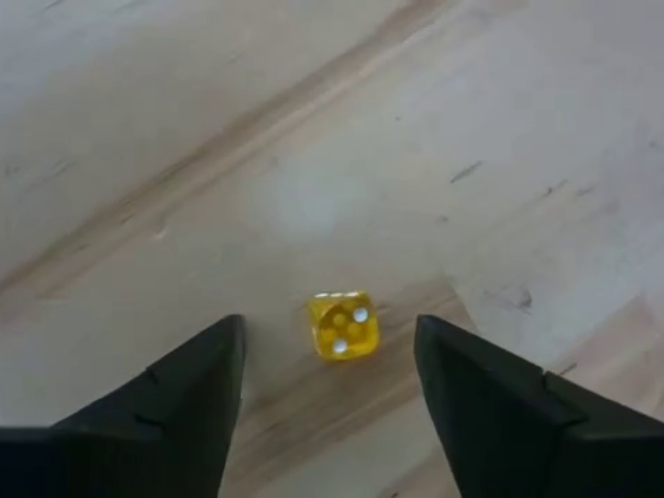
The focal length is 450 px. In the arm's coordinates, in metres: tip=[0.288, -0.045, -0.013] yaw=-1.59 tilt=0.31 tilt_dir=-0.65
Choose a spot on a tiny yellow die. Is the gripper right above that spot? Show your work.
Tiny yellow die: at (342, 311)
Spot straight below the gripper: (334, 331)
Offset right in the image ≈ 0.001 m
Offset up in the image ≈ 0.005 m
Image right, in the arm's axes = (cos(yaw), sin(yaw)) = (cos(-1.59), sin(-1.59)) = (-0.019, -1.000)
Image up, in the arm's axes = (-sin(yaw), cos(yaw)) = (1.000, -0.019)
Move = offset right × image right + offset up × image up = 0.001 × (-0.019, -1.000) + 0.005 × (1.000, -0.019) = (0.005, -0.001) m
Goal = tip + move = (0.288, -0.045) + (0.005, -0.001) = (0.293, -0.046) m
Length of the move = √(0.005² + (-0.001)²) = 0.005 m
Lined up (within 0.02 m)? 0.005 < 0.02, so yes
